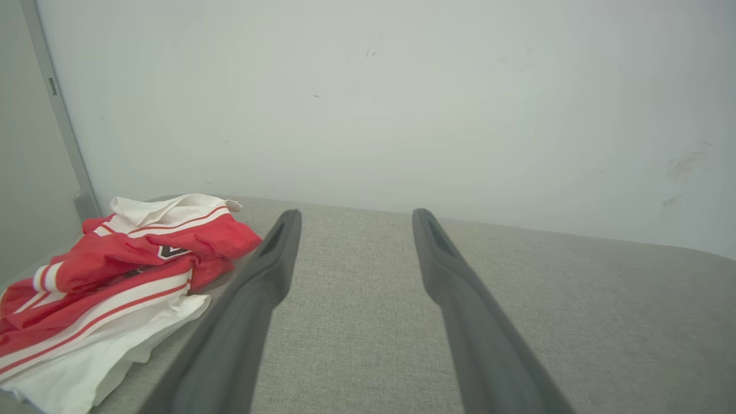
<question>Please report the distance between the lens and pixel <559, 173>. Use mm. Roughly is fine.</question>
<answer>626</answer>
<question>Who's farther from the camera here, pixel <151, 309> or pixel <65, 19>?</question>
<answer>pixel <65, 19></answer>
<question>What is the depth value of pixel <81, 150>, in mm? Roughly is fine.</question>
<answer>681</answer>
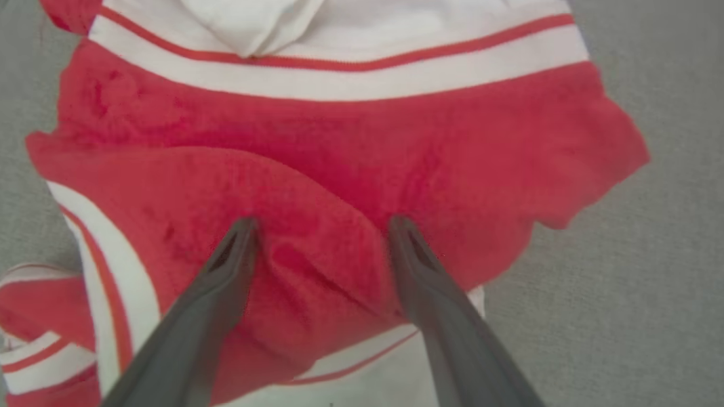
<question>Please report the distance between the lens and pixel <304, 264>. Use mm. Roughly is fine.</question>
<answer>97</answer>
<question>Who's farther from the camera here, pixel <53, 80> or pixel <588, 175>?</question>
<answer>pixel <53, 80></answer>
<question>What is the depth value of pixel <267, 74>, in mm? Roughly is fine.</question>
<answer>108</answer>
